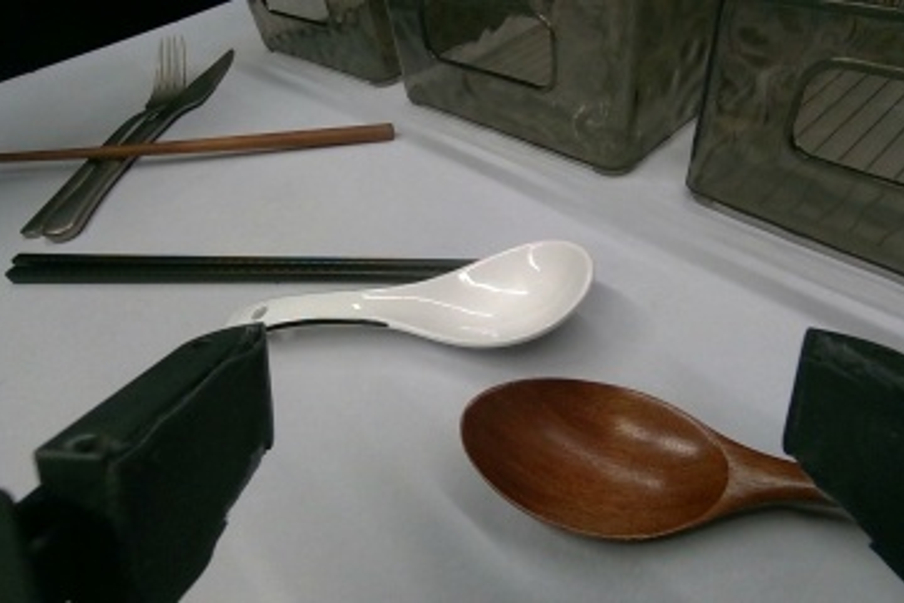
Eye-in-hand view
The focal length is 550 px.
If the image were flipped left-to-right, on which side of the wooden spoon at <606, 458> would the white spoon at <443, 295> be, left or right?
right

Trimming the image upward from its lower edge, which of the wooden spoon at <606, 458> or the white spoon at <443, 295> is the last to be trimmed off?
the white spoon

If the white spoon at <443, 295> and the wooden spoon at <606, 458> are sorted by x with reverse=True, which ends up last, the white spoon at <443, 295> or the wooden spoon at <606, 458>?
the white spoon

